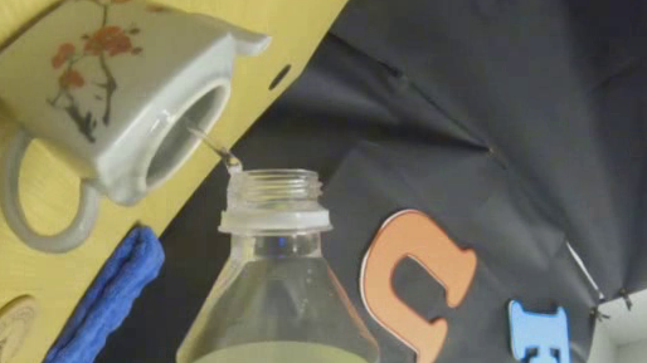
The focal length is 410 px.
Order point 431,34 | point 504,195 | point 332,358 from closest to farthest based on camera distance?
point 332,358 < point 431,34 < point 504,195

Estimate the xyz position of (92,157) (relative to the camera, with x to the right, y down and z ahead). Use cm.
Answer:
(-6.5, -1.1, 10.4)

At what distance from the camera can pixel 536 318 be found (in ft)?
3.527

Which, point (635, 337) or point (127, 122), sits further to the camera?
point (635, 337)

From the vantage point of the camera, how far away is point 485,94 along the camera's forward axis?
3.081 feet

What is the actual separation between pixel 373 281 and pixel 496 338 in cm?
45.1

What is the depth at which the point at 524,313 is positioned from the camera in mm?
1045

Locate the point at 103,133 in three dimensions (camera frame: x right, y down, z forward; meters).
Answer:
(-0.062, -0.019, 0.105)

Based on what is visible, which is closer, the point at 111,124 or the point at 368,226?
the point at 111,124

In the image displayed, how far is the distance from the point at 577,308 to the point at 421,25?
121.4 centimetres

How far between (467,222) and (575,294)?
0.674m

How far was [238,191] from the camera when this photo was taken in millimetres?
118

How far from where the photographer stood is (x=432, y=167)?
106.0 cm

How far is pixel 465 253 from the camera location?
39.30 inches

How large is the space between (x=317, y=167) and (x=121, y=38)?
76.1cm

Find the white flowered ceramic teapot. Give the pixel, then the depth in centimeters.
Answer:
(103, 111), 10.8 centimeters

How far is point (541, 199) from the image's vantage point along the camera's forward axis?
1.171m

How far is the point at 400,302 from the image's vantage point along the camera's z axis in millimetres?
839
